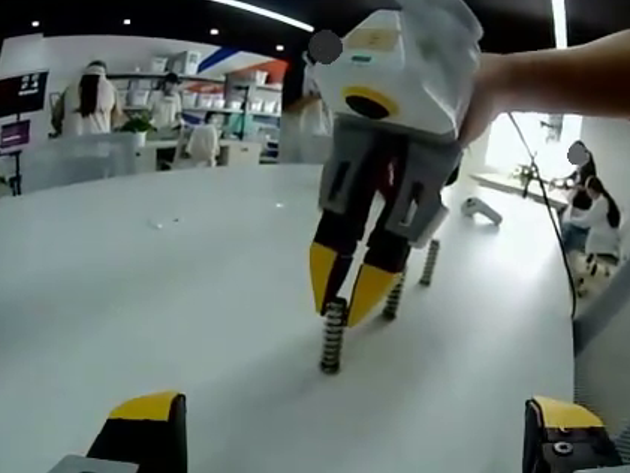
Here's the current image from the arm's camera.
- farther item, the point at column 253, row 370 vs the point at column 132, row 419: the point at column 253, row 370
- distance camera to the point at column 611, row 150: 296 centimetres
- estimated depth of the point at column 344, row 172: 20 centimetres
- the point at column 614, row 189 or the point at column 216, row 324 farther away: the point at column 614, row 189
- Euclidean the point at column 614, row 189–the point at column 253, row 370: 521 centimetres
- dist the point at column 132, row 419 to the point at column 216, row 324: 18 centimetres
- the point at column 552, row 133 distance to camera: 314 centimetres
